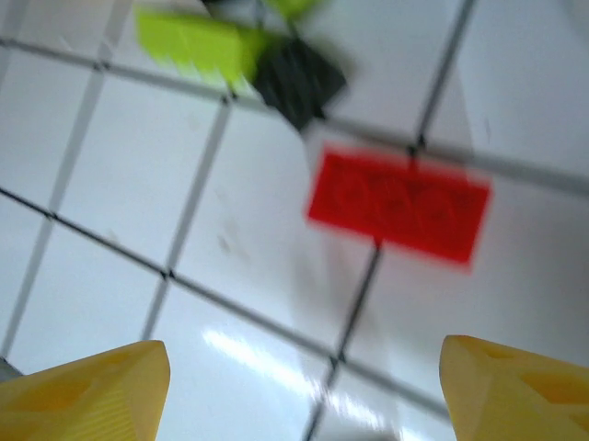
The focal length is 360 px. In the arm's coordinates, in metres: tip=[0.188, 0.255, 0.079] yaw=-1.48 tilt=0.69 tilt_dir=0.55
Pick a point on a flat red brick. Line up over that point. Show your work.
Flat red brick: at (398, 204)
Where the gripper would land: (357, 323)
Offset right in the image ≈ 0.021 m
Offset up in the image ≈ 0.047 m
Image right, in the arm's axes = (cos(yaw), sin(yaw)) = (cos(-1.48), sin(-1.48)) = (0.091, -0.996)
Image up, in the arm's axes = (-sin(yaw), cos(yaw)) = (0.996, 0.091)
Move = offset right × image right + offset up × image up = 0.021 × (0.091, -0.996) + 0.047 × (0.996, 0.091) = (0.049, -0.017) m
New position = tip + move = (0.188, 0.255) + (0.049, -0.017) = (0.237, 0.238) m
Length of the move = √(0.049² + (-0.017)²) = 0.052 m
Lined up to begin with (within 0.02 m)? 0.052 ≥ 0.02, so no
